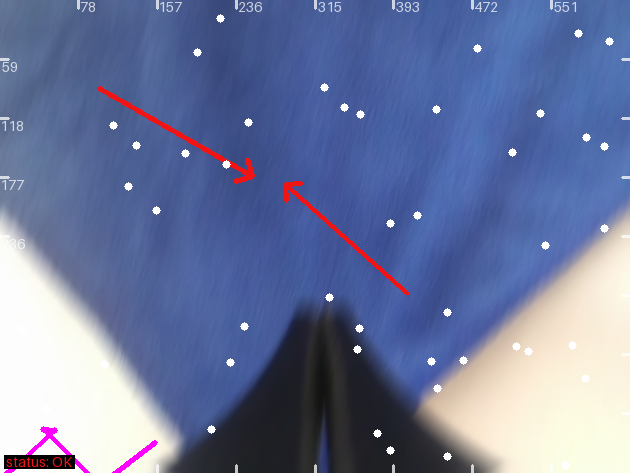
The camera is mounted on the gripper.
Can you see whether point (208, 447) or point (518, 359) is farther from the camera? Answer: Point (518, 359) lies farther out.
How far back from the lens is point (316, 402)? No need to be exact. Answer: 0.08 metres or so.
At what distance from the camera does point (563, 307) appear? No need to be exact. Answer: Estimated at 0.16 metres.
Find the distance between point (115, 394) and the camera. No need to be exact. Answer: Approximately 0.17 metres.
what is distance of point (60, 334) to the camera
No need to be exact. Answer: 0.17 metres from the camera.
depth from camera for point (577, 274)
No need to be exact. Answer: That's 0.16 metres.
